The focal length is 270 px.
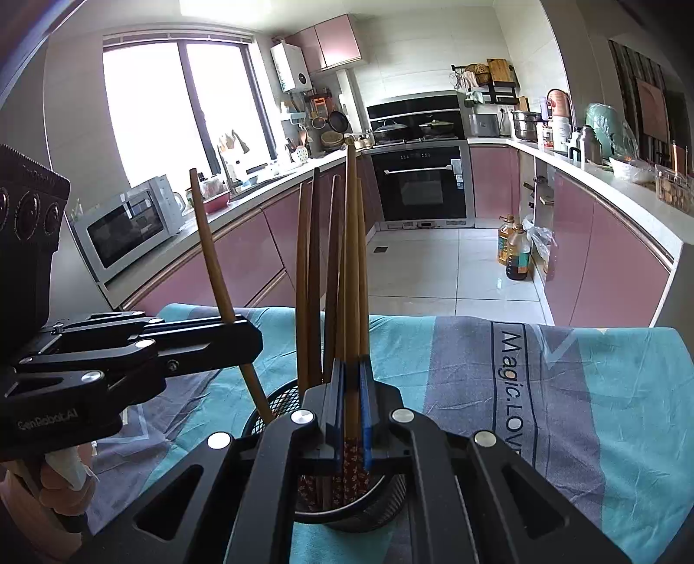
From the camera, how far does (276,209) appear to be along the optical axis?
1165 mm

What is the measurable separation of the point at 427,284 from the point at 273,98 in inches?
78.58

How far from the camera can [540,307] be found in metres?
1.192

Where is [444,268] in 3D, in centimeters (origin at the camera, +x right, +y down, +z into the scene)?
(64.8, -21.5, 172.1)

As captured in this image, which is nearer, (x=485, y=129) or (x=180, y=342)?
(x=180, y=342)

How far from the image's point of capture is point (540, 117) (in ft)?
3.527

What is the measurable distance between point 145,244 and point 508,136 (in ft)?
8.629

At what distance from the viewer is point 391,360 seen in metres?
0.264

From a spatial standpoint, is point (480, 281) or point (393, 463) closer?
point (393, 463)

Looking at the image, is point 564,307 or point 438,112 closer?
point 564,307

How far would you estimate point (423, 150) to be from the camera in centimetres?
185.2

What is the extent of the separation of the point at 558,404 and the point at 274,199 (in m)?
1.238

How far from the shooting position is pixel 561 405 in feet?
0.540

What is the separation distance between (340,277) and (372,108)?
8.945 ft

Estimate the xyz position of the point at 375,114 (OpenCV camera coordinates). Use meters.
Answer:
(0.263, -1.805, 2.134)

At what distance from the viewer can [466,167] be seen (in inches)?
70.65

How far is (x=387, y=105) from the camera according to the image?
203.0 cm

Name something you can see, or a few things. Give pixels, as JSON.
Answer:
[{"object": "round black mesh holder", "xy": [278, 408]}]
